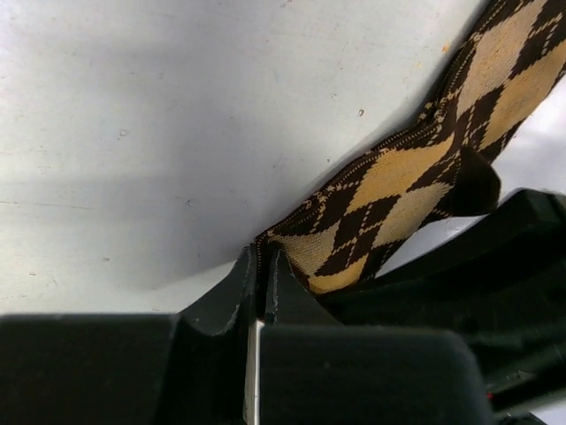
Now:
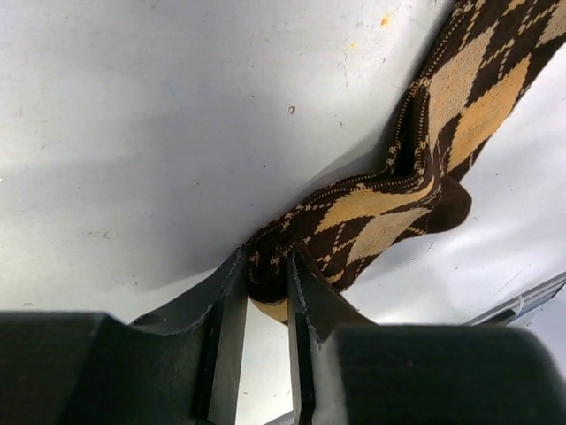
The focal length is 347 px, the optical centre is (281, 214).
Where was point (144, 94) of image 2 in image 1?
[256, 77]
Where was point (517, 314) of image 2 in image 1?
hidden
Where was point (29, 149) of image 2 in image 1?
[156, 109]
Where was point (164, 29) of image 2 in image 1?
[286, 25]
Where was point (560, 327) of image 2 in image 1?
hidden
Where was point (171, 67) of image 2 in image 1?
[282, 58]
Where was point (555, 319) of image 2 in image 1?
hidden
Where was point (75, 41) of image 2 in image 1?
[220, 23]
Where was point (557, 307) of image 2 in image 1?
hidden
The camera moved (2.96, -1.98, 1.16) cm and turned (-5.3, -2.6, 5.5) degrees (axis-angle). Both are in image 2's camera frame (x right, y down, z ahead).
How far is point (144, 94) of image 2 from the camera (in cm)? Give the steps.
Same point in image 1: (256, 77)
Lens distortion: small
Without the rotation = (256, 77) rotated by (5.3, 2.6, -5.5) degrees = (256, 41)
Shift in x = 256 - 144 = 112 px
Pixels from centre = 256 - 281 = -25 px
Depth = (focal length * move right - pixels from centre * move ahead) / shift = (347 * 2.96 - (-25) * 1.16) / 112 = (1027.12 - (-29)) / 112 = 1056.12 / 112 = 9.4 cm
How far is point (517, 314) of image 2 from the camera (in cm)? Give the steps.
Same point in image 1: hidden, so can't triangulate
Estimated depth ≈ 54.4 cm
